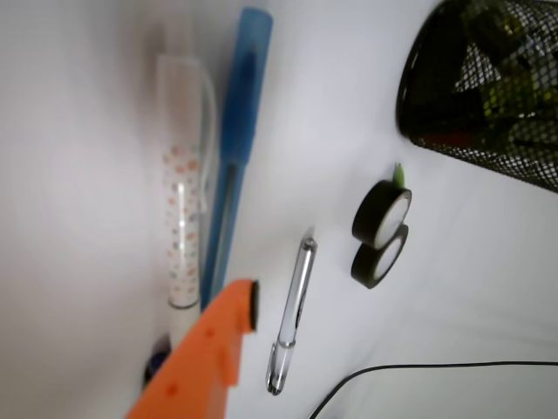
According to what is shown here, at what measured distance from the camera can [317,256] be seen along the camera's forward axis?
0.616 feet

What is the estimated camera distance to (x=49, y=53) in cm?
5.7

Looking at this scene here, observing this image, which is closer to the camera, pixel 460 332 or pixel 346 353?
pixel 346 353

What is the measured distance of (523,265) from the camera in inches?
19.35

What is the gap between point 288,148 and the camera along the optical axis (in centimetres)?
12.2

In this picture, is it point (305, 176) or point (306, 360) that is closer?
point (305, 176)

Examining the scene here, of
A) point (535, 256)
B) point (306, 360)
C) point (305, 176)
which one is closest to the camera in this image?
point (305, 176)

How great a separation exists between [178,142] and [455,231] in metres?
0.572

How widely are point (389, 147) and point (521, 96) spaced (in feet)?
0.232

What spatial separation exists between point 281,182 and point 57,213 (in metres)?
0.078

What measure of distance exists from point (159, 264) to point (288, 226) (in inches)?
2.58

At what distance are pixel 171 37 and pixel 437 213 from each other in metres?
0.389

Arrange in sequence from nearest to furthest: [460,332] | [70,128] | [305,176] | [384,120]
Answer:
[70,128] < [305,176] < [384,120] < [460,332]

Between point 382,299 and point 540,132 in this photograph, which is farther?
point 382,299

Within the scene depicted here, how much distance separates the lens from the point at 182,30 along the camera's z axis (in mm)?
73

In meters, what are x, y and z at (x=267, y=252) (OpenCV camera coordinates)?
(-0.011, 0.019, 0.145)

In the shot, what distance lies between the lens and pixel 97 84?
0.065m

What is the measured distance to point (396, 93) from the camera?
16.8 centimetres

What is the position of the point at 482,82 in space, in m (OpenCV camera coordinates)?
(0.106, -0.072, 0.162)

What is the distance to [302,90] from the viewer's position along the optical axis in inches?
4.44

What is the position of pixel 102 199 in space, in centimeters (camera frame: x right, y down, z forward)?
(-4.8, -0.4, 7.7)

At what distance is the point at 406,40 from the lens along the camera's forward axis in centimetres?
15.2

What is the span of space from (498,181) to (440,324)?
0.316 metres
